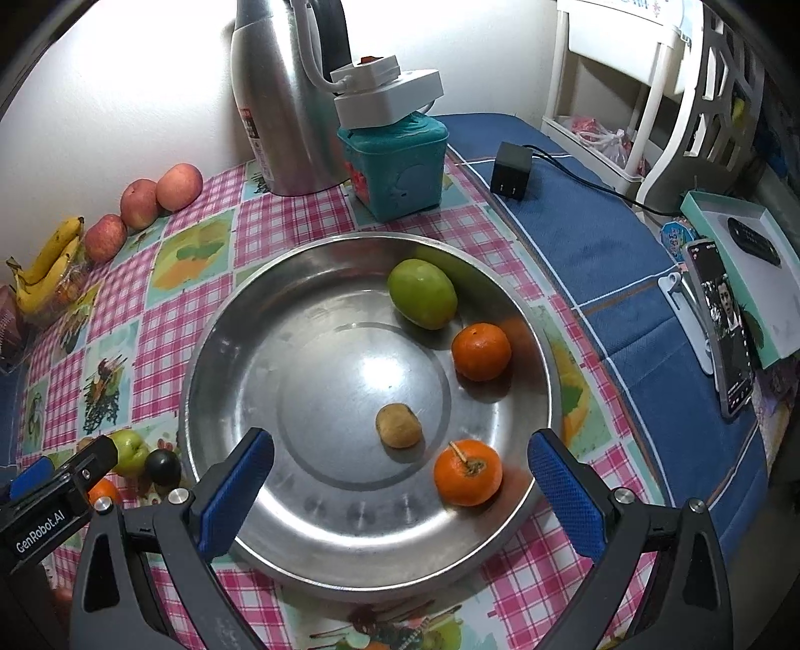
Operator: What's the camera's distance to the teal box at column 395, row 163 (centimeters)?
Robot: About 20.9 centimeters.
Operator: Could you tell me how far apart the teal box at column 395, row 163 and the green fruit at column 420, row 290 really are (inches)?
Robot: They're about 4.4 inches apart.
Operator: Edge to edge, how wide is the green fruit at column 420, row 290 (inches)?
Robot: Close to 1.9 inches.
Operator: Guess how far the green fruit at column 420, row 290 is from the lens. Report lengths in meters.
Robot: The green fruit at column 420, row 290 sits about 0.185 meters away.
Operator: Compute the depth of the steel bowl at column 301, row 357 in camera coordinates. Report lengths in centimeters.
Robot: The steel bowl at column 301, row 357 sits about 20.7 centimeters away.
